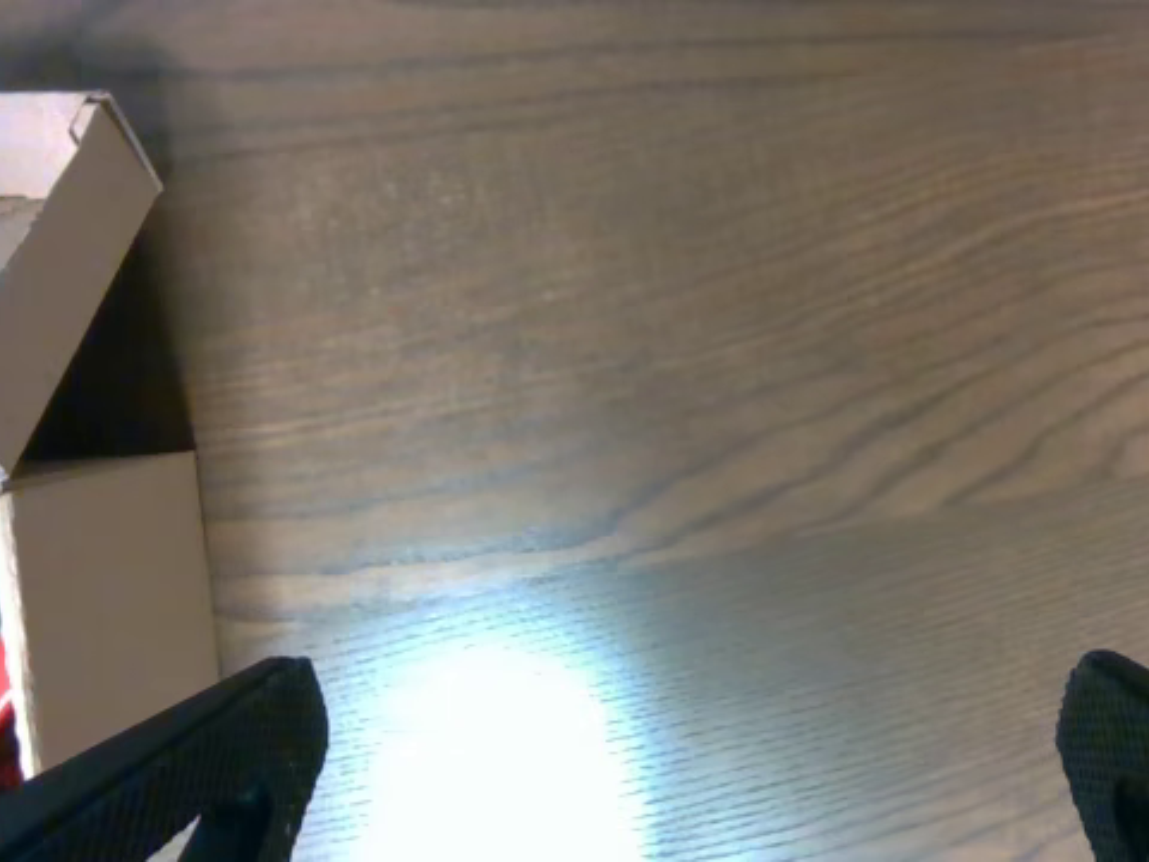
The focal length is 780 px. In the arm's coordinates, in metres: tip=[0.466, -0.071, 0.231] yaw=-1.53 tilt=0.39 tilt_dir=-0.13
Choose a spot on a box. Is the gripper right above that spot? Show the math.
Box: at (27, 266)
Going straight down, the gripper lands at: (650, 482)
Gap right in the image ~ -0.188 m
Gap up in the image ~ 0.076 m
Image right, in the arm's axes = (cos(yaw), sin(yaw)) = (cos(-1.53), sin(-1.53)) = (0.041, -0.999)
Image up, in the arm's axes = (-sin(yaw), cos(yaw)) = (0.999, 0.041)
Move = gap right * image right + gap up * image up = -0.188 * (0.041, -0.999) + 0.076 * (0.999, 0.041) = (0.068, 0.191) m
Goal = tip + move = (0.466, -0.071) + (0.068, 0.191) = (0.534, 0.120) m
Distance to move = sqrt(0.068**2 + 0.191**2) = 0.203 m
Lined up (within 0.02 m)? 0.203 >= 0.02, so no
